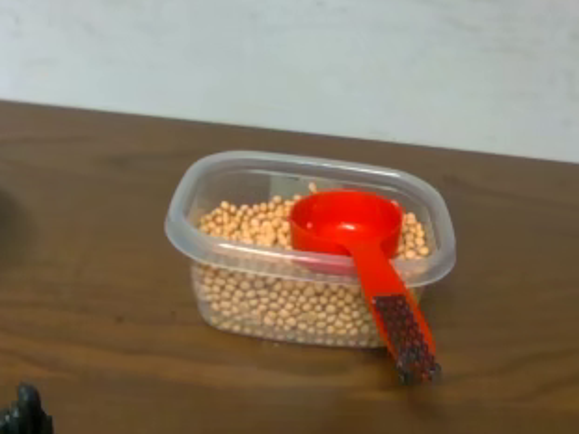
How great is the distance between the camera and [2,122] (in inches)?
22.36

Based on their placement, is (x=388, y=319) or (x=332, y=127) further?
(x=332, y=127)

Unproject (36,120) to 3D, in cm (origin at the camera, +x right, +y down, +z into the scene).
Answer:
(-23.1, -8.9, 57.9)

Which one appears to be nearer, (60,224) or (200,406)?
(200,406)

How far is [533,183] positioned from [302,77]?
0.243m

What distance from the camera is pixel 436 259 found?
312mm

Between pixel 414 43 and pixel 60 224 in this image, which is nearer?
pixel 60 224

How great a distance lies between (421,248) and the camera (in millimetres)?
344

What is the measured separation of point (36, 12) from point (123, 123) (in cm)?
12.0

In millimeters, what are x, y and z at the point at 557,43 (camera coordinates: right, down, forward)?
(254, -164, 552)

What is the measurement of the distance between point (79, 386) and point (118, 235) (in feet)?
0.455

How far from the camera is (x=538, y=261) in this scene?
1.466 ft

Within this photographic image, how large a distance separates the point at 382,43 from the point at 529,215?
207 mm

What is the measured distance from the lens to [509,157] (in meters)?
0.608

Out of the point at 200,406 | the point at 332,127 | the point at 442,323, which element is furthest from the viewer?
the point at 332,127

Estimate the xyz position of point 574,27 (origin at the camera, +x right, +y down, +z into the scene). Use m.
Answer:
(0.267, -0.178, 0.544)

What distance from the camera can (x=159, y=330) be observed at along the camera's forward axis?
351 millimetres

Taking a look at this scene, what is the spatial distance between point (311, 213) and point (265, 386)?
101mm

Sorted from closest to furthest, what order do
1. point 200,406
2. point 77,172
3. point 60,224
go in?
point 200,406 → point 60,224 → point 77,172

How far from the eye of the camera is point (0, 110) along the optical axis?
587 millimetres

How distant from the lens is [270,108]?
0.598 metres

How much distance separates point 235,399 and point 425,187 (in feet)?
0.574

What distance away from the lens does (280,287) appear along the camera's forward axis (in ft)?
1.046
